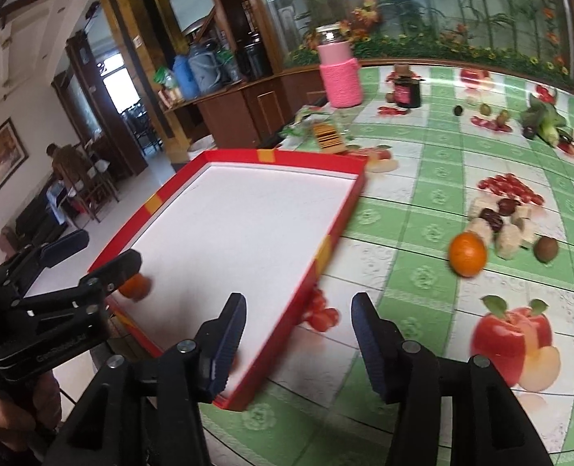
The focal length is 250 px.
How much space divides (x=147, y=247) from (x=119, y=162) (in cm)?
375.1

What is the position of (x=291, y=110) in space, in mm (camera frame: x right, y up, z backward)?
(20, 759, -1423)

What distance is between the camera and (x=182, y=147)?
199.4 cm

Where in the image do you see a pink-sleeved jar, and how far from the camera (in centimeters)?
(339, 76), 42.0 centimeters

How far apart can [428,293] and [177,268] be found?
23.6 cm

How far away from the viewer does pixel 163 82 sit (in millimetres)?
1456

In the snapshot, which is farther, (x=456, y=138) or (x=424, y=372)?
(x=456, y=138)

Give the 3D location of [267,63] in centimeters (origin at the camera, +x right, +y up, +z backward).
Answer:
(-12.4, 99.4, -121.9)

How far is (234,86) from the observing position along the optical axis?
132.1 cm

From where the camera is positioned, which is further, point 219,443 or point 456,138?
point 456,138

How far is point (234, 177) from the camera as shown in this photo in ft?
1.12

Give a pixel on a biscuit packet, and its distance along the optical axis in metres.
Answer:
(328, 135), 0.356 metres

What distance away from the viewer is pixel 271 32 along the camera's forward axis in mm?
1081

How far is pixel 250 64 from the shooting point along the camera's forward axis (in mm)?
1233

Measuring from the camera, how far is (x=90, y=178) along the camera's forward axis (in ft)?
7.38

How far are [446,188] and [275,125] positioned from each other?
4.636 ft

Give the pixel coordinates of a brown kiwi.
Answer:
[546, 248]

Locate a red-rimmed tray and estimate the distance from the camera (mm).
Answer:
[340, 216], 212 mm

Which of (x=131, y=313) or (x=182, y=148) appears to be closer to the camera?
(x=131, y=313)

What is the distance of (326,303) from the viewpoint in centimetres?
18.4

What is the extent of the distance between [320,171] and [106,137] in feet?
12.58
